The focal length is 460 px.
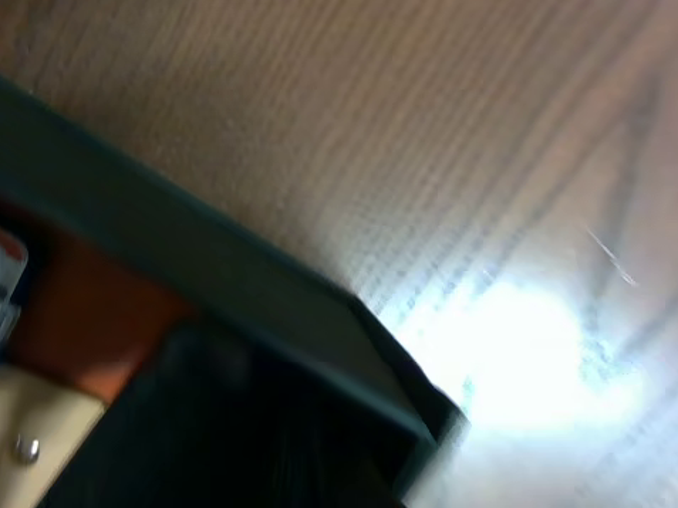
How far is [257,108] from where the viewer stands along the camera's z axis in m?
0.145

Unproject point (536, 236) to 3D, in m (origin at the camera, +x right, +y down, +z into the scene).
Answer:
(0.069, -0.006, 0.168)

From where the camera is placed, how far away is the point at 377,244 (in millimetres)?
158

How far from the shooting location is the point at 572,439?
0.182 meters

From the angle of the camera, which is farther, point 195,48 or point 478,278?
point 478,278

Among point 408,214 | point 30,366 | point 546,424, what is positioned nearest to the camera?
point 30,366

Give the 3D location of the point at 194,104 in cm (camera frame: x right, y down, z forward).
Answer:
(-4.6, -4.7, 14.2)

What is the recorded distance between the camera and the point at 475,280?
166mm

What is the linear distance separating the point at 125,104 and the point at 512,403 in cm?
17.0

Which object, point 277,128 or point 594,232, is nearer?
point 277,128

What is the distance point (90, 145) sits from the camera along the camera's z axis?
134mm

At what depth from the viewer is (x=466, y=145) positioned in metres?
0.159

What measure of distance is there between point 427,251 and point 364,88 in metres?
0.058

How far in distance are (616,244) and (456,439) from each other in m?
0.091

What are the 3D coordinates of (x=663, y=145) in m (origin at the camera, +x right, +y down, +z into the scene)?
(0.114, -0.039, 0.171)

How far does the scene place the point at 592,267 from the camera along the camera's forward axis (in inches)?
6.81

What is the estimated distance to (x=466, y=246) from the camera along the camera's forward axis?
16.4cm

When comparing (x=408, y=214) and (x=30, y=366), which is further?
(x=408, y=214)

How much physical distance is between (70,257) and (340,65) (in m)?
0.101

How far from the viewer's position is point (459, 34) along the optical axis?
0.153 metres

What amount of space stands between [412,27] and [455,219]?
64mm

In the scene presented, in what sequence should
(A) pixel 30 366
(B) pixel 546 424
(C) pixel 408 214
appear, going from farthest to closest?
(B) pixel 546 424
(C) pixel 408 214
(A) pixel 30 366

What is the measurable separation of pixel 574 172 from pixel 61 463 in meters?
0.193
